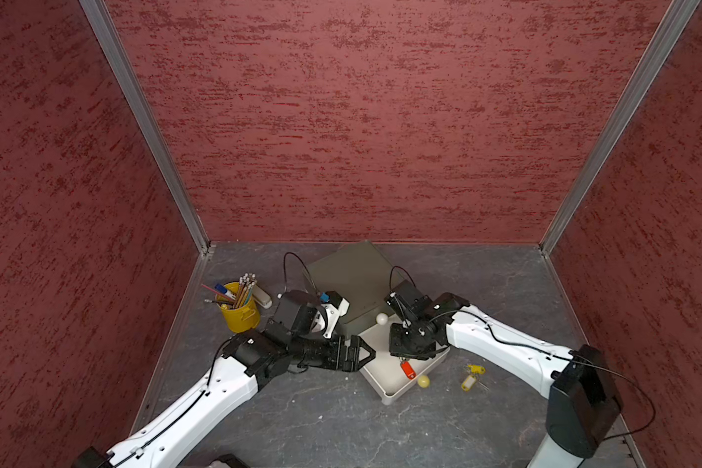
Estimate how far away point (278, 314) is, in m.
0.583
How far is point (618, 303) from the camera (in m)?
0.943
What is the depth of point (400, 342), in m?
0.773
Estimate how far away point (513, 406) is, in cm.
88.9
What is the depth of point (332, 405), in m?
0.886
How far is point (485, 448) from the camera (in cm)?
82.6
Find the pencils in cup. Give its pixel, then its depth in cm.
(237, 300), 93.7 cm
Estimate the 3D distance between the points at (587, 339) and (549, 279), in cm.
21.8
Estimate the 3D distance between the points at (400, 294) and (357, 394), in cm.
35.6
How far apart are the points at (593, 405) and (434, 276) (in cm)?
69.2
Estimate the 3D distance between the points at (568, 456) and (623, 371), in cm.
54.1
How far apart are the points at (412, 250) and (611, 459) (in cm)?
76.0
